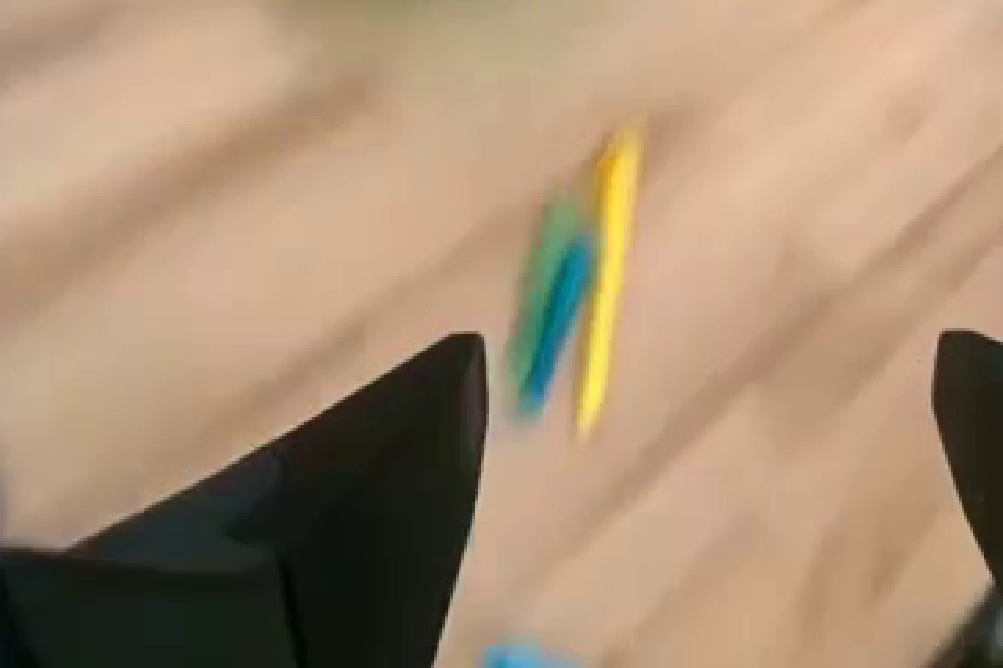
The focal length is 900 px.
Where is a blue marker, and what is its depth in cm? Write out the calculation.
Position in the image: (570, 285)
Edge pixels: (528, 415), (587, 236)
Size in the image = √((587 - 528)² + (415 - 236)²) = 188 px
Real size ≈ 8.5 cm
Distance = focal length · real size / size in the image = 900 · 8.5 / 188 = 40.7 cm
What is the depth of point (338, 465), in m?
0.070
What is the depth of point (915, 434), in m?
0.511
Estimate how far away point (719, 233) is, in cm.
45.9
